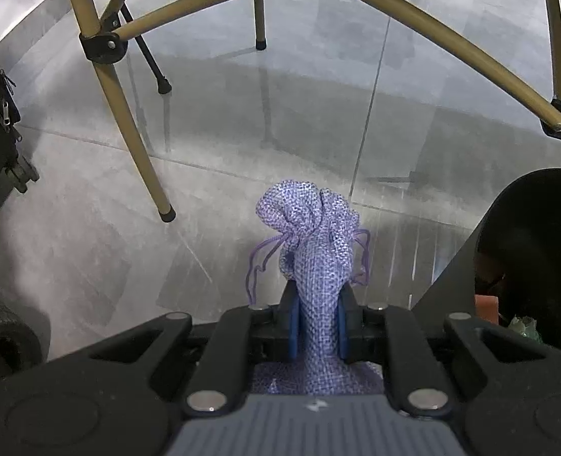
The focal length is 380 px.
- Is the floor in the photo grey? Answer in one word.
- Yes
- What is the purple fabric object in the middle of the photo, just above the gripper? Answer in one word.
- Pouch
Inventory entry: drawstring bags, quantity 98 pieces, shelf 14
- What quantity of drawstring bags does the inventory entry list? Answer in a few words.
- 98 pieces
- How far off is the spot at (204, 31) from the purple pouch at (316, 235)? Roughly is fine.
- ~786 millimeters
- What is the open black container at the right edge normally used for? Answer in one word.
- Storage
